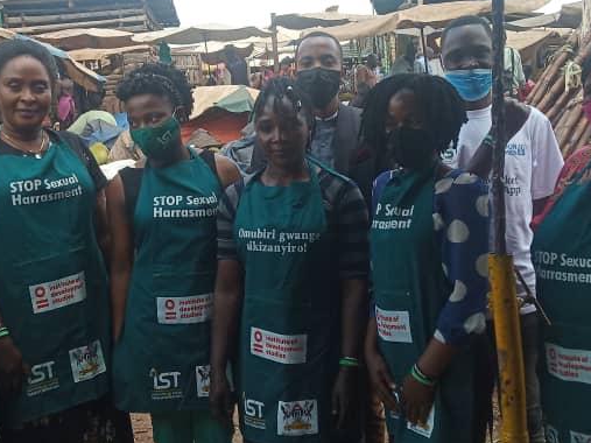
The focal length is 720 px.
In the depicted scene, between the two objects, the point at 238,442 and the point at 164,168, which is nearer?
the point at 164,168

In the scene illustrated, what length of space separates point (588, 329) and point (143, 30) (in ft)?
50.1

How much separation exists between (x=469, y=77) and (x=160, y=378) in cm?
167

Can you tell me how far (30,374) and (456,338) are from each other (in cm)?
153

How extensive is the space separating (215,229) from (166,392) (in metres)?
0.66

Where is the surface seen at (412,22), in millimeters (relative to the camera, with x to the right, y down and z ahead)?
(1891, -3239, 11727)

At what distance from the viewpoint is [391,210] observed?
2.33 m

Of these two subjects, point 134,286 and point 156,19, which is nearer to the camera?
point 134,286

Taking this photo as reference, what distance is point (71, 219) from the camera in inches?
105

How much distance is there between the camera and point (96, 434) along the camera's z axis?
2901 millimetres

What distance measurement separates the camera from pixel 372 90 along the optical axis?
2.43 meters

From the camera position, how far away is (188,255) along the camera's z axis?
276 cm

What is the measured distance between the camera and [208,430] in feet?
9.47

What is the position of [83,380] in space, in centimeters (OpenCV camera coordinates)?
(-82, 61, 274)

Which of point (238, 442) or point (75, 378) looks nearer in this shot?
point (75, 378)

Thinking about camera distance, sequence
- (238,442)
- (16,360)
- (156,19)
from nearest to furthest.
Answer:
(16,360) < (238,442) < (156,19)

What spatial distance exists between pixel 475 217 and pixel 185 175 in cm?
116

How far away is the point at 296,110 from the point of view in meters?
2.58

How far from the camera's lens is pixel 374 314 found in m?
2.45

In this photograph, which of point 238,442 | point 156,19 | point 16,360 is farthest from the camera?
point 156,19

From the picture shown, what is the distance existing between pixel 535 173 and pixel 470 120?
1.12 ft

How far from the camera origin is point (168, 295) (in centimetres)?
275

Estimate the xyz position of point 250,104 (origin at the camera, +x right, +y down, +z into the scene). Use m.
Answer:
(-0.76, -1.93, 11.81)
